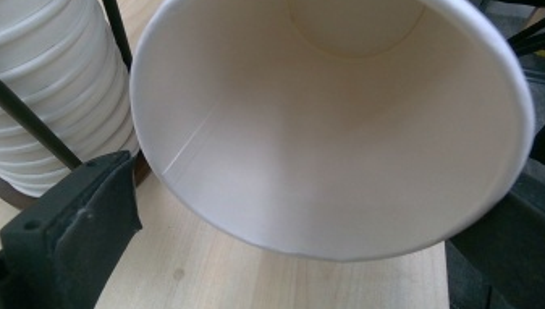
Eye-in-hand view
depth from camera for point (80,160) ~0.167 metres
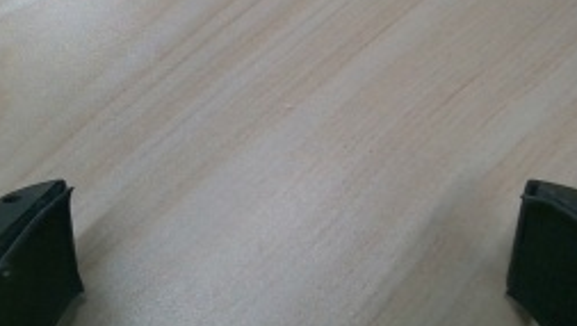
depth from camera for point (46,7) ~0.134 metres
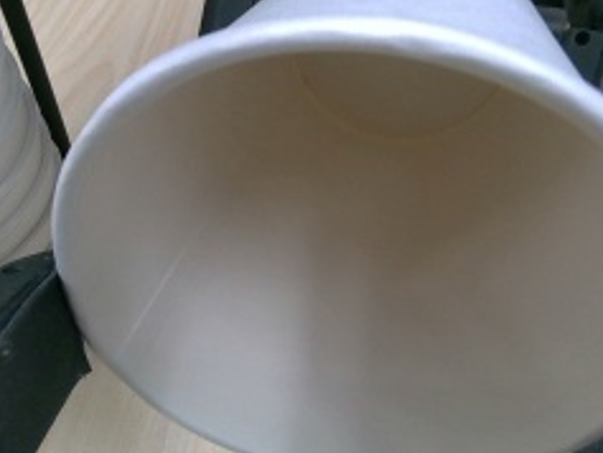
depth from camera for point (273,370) ~0.105 metres
